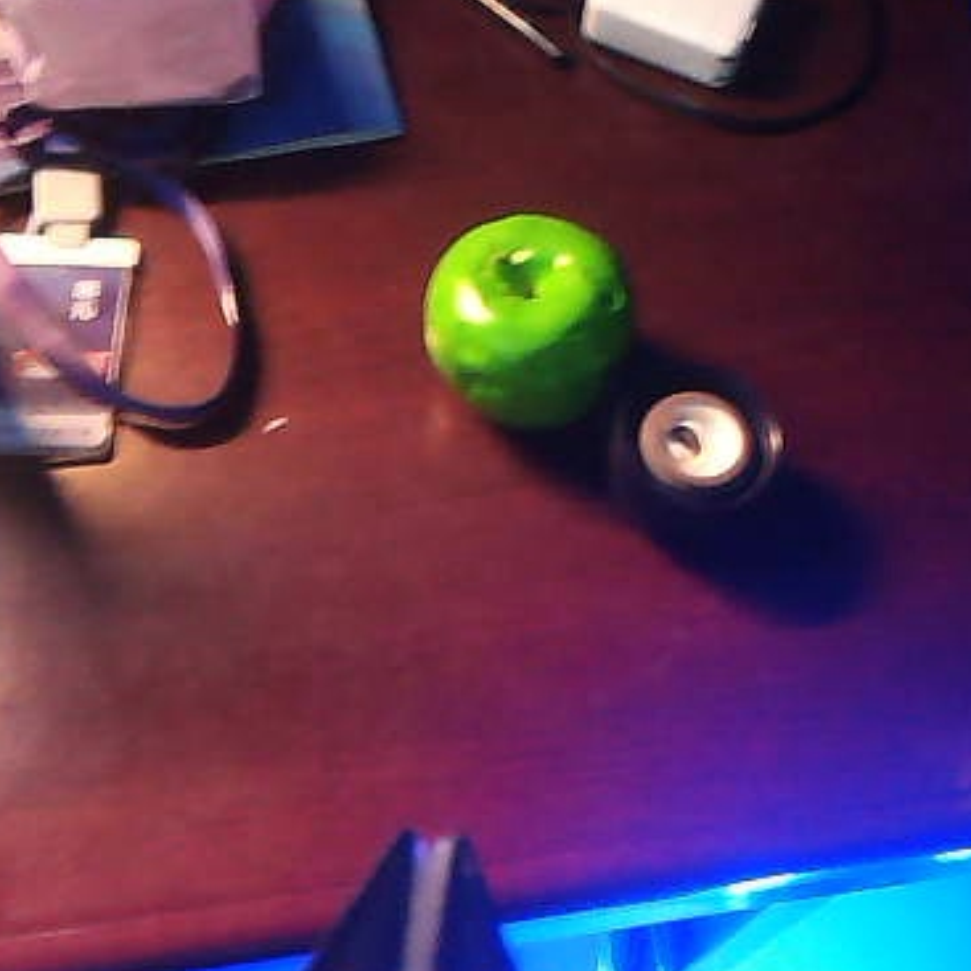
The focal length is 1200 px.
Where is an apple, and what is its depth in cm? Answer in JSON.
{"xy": [527, 297], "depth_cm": 44.2}
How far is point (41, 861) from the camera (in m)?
0.387
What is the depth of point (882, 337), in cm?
52.5
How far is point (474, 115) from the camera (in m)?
0.581
